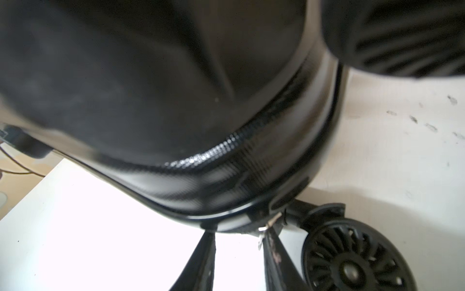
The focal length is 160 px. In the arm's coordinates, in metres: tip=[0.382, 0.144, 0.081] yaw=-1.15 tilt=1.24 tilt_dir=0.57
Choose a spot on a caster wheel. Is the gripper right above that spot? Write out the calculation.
Caster wheel: pixel (351, 259)
Spot straight below the gripper: (234, 237)
Error right in the image: about 0.062 m
Error up in the image: about -0.007 m
Image right, in the arm's axes = (cos(yaw), sin(yaw)) = (cos(-1.15), sin(-1.15)) = (0.408, -0.913)
Image up, in the arm's axes = (-sin(yaw), cos(yaw)) = (0.913, 0.408)
Move = error right * image right + error up * image up = 0.062 * (0.408, -0.913) + (-0.007) * (0.913, 0.408) = (0.019, -0.059) m
Goal = tip + move = (0.382, 0.144) + (0.019, -0.059) = (0.401, 0.085) m
Length of the move = sqrt(0.019^2 + (-0.059)^2) = 0.062 m
Lined up (within 0.02 m)? 0.062 >= 0.02, so no
